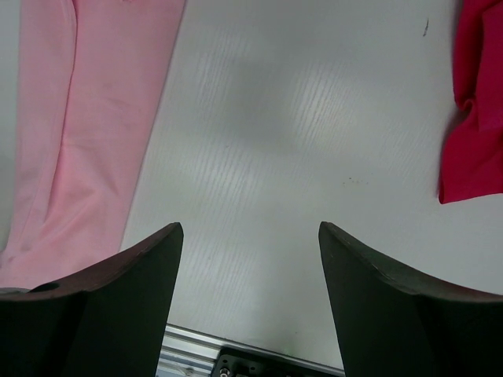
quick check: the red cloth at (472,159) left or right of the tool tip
Right
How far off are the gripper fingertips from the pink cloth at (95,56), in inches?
~8.9 inches
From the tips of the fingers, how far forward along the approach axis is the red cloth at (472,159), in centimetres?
~12.8 centimetres
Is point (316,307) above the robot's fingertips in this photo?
No
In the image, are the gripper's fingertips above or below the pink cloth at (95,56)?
Below
